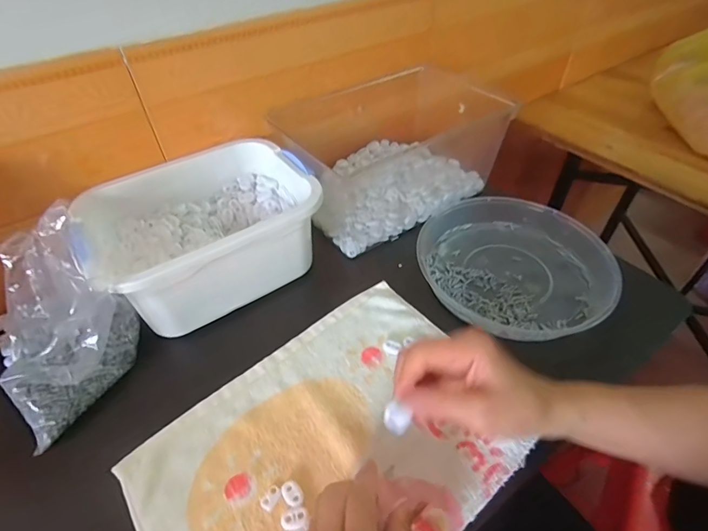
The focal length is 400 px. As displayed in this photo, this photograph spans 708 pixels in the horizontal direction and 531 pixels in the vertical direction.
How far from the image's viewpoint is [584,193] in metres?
1.466

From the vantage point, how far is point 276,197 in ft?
1.751

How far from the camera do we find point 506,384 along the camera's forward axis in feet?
0.924

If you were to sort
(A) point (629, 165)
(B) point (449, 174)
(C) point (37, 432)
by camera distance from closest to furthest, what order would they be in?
1. (C) point (37, 432)
2. (B) point (449, 174)
3. (A) point (629, 165)

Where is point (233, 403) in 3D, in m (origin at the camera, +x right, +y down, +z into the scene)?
(-0.122, 0.139, 0.403)

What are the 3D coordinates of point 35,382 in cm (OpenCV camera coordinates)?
(-30.9, 11.3, 38.7)

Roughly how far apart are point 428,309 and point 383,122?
0.366 meters

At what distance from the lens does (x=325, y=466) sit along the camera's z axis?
1.169 ft

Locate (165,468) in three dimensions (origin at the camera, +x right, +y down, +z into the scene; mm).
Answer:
(-169, 183, 358)

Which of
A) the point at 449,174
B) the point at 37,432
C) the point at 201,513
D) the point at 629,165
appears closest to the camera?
the point at 201,513

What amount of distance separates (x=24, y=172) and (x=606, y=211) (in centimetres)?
164.0

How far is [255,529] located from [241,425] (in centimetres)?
9.0

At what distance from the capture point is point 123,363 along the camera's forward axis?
43.0cm

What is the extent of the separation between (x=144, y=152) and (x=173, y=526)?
16.03 inches

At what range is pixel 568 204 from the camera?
5.011 feet

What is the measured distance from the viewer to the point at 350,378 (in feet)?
1.371

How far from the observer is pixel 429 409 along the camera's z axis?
295 millimetres

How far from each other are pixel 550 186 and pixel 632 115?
0.320m

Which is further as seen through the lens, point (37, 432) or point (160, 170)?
point (160, 170)

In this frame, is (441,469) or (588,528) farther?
(588,528)

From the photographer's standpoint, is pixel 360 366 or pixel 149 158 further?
pixel 149 158

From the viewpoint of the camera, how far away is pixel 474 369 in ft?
0.940

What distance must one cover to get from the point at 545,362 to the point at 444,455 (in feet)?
0.891
